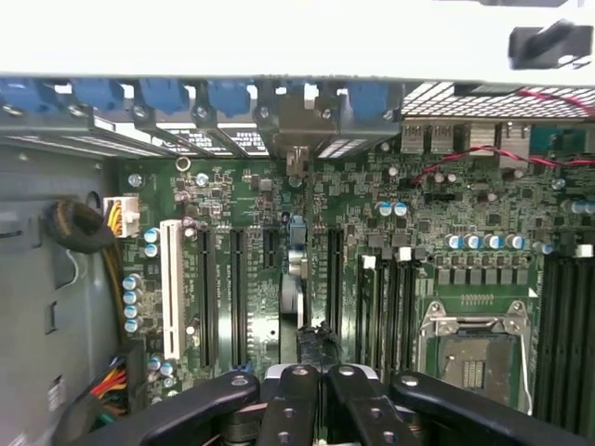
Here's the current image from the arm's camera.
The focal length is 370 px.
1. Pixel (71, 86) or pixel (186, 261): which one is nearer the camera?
Should be pixel (71, 86).
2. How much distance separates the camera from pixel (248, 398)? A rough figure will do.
Pixel (248, 398) sits about 9 cm away.
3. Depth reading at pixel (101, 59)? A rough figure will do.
Depth: 8 cm.
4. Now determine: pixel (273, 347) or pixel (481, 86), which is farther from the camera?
Pixel (273, 347), by depth.
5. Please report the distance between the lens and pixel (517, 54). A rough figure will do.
It's 8 cm away.
